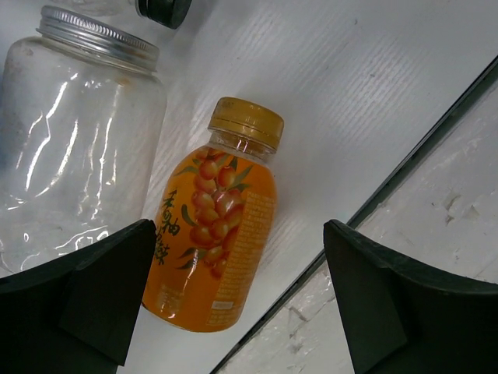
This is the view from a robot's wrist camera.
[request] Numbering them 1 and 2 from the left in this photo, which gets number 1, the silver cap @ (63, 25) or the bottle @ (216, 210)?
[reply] The silver cap
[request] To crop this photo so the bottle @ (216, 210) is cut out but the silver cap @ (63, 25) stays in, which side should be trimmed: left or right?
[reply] Right
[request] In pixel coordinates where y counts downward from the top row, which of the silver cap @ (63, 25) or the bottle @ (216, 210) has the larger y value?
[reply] The bottle
